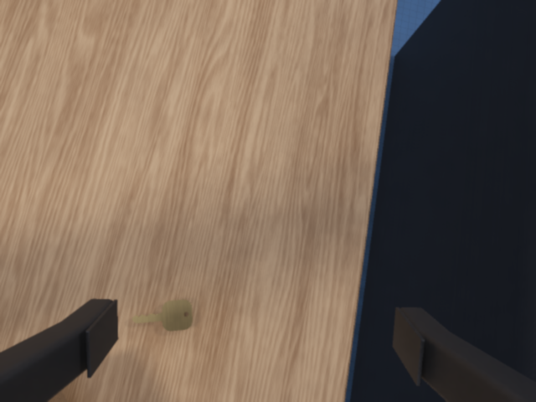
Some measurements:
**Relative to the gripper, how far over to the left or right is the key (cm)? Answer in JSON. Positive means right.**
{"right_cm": -7}

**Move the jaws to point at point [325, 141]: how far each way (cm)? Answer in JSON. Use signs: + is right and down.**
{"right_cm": 6, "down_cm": -6}

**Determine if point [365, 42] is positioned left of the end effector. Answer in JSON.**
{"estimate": false}

